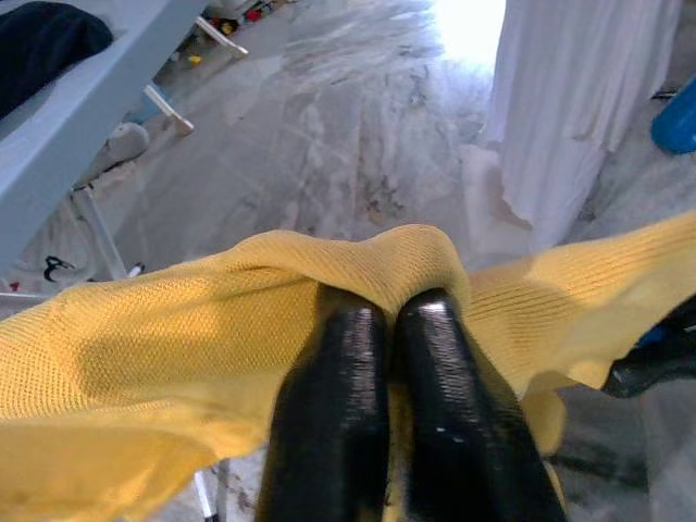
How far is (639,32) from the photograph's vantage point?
581 millimetres

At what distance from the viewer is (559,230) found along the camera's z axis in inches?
38.27

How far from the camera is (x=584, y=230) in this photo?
102.9 cm

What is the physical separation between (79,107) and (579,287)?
480 millimetres

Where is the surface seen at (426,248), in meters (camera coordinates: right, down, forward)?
(0.014, -0.002, 0.086)

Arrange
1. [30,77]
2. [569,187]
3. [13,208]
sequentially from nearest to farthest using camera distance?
1. [13,208]
2. [30,77]
3. [569,187]

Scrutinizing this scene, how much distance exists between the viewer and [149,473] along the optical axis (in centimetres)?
17.4

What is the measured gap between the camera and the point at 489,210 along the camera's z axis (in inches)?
43.99

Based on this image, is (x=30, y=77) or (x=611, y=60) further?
(x=611, y=60)

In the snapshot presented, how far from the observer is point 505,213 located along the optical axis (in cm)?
110.2

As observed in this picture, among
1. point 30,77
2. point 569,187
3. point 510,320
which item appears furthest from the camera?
point 569,187

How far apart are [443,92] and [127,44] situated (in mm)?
1132

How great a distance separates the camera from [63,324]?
0.101 metres

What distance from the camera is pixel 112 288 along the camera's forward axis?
10.3cm

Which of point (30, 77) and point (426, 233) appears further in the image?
point (30, 77)

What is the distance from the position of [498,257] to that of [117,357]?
101.4cm

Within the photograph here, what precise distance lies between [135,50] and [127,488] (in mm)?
479

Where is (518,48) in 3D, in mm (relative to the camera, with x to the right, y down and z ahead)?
(351, -453, 938)

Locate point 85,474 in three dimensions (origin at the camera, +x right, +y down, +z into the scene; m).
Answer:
(-0.104, 0.083, 0.169)

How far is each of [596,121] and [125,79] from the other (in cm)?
69.4

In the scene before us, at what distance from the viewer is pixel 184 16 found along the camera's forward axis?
0.562m

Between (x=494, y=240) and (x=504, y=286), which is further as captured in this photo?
(x=494, y=240)

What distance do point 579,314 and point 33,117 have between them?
519 millimetres
